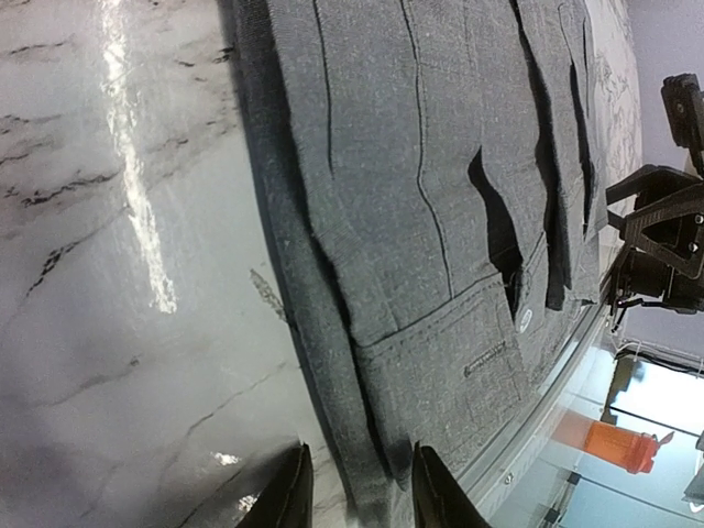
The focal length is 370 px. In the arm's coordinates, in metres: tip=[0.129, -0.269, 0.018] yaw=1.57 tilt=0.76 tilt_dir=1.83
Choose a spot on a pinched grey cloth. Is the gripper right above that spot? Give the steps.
Pinched grey cloth: pixel (426, 154)
Going straight down, the gripper lands at: (353, 457)
Offset right in the image ≈ 0.027 m
Offset up in the image ≈ 0.080 m
Image right, in the arm's axes = (cos(yaw), sin(yaw)) = (cos(1.57), sin(1.57)) = (0.001, 1.000)
Image up, in the arm's axes = (-sin(yaw), cos(yaw)) = (-1.000, 0.001)
Move = offset right · image right + offset up · image up = 0.027 · (0.001, 1.000) + 0.080 · (-1.000, 0.001) = (-0.080, 0.027) m
Goal = tip + move = (0.129, -0.269) + (-0.080, 0.027) = (0.049, -0.242) m
Distance to move = √((-0.080)² + 0.027²) = 0.084 m
Lined up (within 0.02 m)? 0.084 ≥ 0.02, so no
